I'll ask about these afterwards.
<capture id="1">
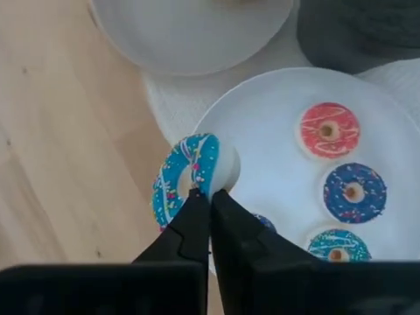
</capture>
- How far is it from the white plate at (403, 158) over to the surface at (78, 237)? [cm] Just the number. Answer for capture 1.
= 29.4
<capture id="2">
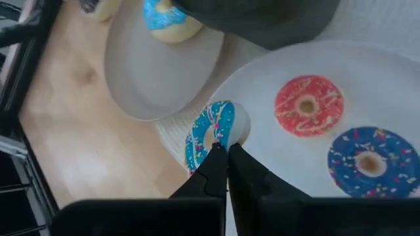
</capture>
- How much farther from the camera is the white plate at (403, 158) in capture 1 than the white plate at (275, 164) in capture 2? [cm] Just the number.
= 7.0
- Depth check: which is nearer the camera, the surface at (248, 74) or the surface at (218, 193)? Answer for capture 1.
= surface at (218, 193)
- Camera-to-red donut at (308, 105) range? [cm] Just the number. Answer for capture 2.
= 15.3
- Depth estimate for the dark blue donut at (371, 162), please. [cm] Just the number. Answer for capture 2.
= 13.0
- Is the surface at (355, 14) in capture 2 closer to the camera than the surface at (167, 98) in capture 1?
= yep
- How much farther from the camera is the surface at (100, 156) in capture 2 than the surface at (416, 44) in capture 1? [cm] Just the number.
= 14.4
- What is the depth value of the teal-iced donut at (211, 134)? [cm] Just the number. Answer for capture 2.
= 11.8
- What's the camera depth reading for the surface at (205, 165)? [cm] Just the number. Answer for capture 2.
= 7.6
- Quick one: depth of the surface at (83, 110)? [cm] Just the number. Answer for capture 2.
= 35.1
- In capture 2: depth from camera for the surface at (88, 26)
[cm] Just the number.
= 36.8
